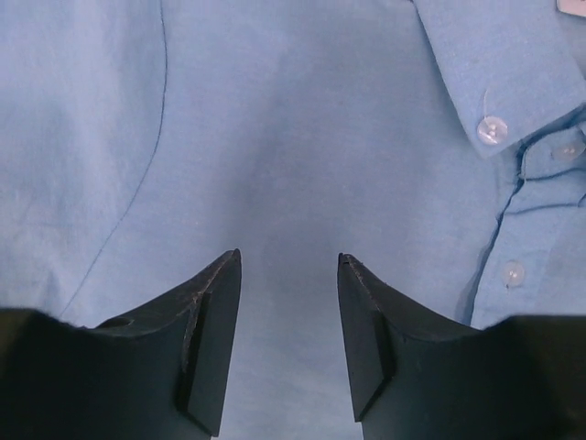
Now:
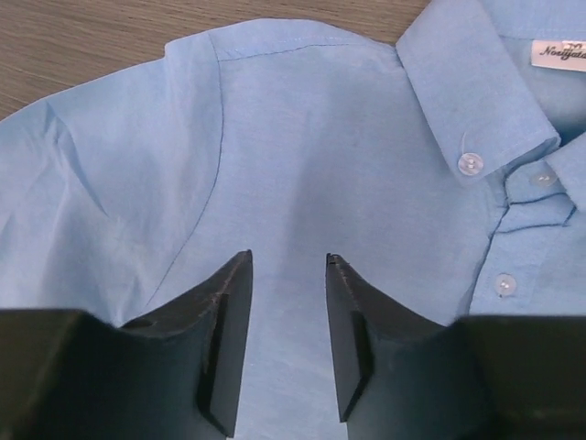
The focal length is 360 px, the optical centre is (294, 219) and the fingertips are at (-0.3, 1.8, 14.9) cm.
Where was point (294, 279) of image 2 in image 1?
[261, 270]
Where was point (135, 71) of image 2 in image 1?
out of view
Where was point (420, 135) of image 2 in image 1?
[425, 93]
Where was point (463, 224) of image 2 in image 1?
[469, 203]
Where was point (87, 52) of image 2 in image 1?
out of view
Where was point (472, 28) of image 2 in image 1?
out of view
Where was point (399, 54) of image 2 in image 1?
out of view
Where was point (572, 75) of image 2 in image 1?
out of view
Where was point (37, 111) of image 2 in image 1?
out of view
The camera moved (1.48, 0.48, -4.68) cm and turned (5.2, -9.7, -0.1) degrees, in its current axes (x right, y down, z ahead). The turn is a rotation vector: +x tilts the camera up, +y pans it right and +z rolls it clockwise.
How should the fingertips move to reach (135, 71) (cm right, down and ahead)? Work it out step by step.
Match in image 1: out of view, so can't triangulate
Depth ≈ 24.7 cm
Right of the camera ≈ -11.1 cm
Down from the camera ≈ -10.2 cm
From the fingertips = (right, down, depth) − fingertips = (-11.1, -10.2, 24.7) − (-0.3, 1.8, 14.9) = (-10.8, -12.0, 9.8) cm
Between the fingers? no
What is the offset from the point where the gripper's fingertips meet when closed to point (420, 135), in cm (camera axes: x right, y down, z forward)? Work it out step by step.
Match in image 1: (425, 93)
Lens distortion: small
Corrected for the turn = (425, 93) rotated by (-5.2, 9.7, 0.1) degrees = (495, 121)
Parallax in x = 495 − 420 = 75 px
Pixels from centre = 495 − 294 = 201 px
Depth = (focal length × move right − pixels from centre × move ahead) ÷ parallax = (360 × 1.48 − 201 × (-4.68)) ÷ 75 = (532.8 − (-940.68)) ÷ 75 = 1473.48 ÷ 75 = 19.6 cm
Right of the camera = (x − centre x) × depth ÷ focal length = (420 − 294) × 19.6 ÷ 360 = 6.9 cm
Down from the camera = (y − centre y) × depth ÷ focal length = (135 − 219) × 19.6 ÷ 360 = -4.6 cm
From the fingertips = (right, down, depth) − fingertips = (6.9, -4.6, 19.6) − (-0.3, 1.8, 14.9) = (7.2, -6.4, 4.7) cm
Between the fingers? no
